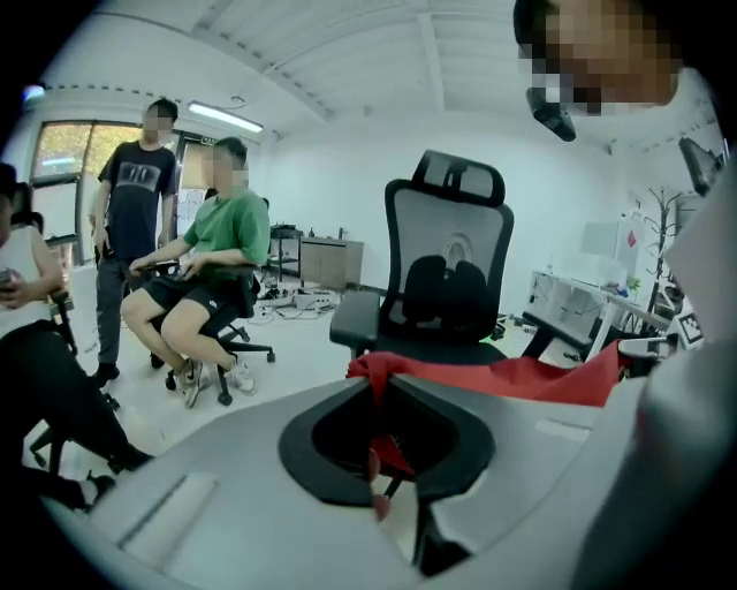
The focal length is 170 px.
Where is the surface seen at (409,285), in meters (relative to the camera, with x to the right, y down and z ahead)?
(0.124, -0.026, 0.578)

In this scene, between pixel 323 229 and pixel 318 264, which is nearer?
pixel 318 264

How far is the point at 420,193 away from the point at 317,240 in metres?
1.817

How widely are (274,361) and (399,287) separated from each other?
0.885m

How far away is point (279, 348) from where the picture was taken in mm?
1055

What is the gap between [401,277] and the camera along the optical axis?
57.6 centimetres

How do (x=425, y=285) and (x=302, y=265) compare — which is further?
(x=302, y=265)

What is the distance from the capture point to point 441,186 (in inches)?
21.13

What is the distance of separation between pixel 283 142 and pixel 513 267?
418.0 centimetres

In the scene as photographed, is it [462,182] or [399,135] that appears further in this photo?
[399,135]

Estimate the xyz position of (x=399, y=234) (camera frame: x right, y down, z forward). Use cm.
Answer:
(9.0, -19.9, 57.3)

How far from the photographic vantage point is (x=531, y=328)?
1.683 meters

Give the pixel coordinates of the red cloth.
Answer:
(386, 375)

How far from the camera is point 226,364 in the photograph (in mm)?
617

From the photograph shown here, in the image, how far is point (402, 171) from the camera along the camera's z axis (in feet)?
6.282

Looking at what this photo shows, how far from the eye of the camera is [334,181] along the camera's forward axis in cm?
226.9

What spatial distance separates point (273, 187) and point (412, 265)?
3476 millimetres

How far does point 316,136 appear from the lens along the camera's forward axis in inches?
85.32
